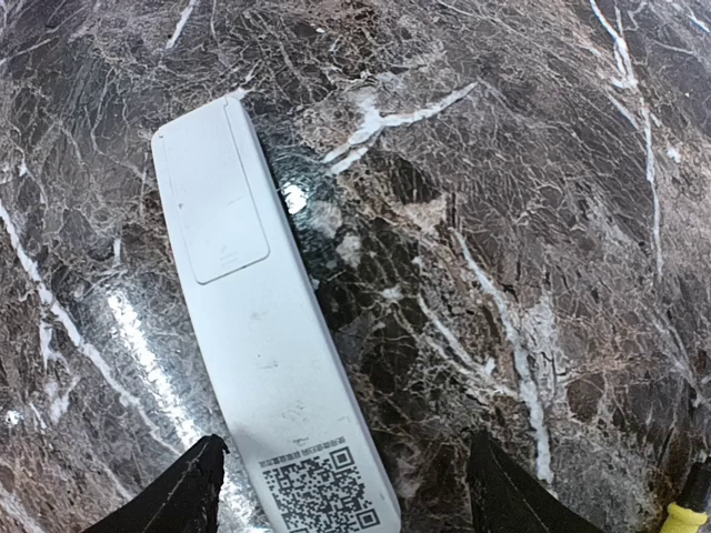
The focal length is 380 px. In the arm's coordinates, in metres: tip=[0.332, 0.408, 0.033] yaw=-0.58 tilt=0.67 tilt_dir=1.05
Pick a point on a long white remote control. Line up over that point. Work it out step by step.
Long white remote control: pixel (300, 433)
Where the gripper would land: (346, 460)
Error right in the image: about -0.012 m
Error up in the image: about 0.008 m
Image right, in the arm's axes = (cos(yaw), sin(yaw)) = (cos(-0.58), sin(-0.58)) = (0.836, -0.548)
Image up, in the arm's axes = (-sin(yaw), cos(yaw)) = (0.548, 0.836)
Move = error right * image right + error up * image up = -0.012 * (0.836, -0.548) + 0.008 * (0.548, 0.836) = (-0.006, 0.013) m
Target = tip + move = (0.332, 0.408) + (-0.006, 0.013) = (0.326, 0.421) m
Length of the move = sqrt((-0.006)^2 + 0.013^2) = 0.014 m
Already lined up (within 0.02 m)? 0.014 < 0.02, so yes
